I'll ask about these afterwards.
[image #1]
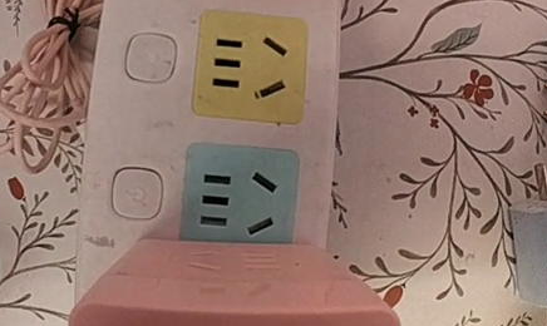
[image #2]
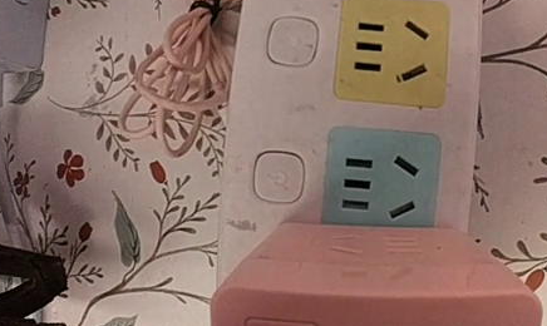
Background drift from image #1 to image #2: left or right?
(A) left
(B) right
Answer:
B
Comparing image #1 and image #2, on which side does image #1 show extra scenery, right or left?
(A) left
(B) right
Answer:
B
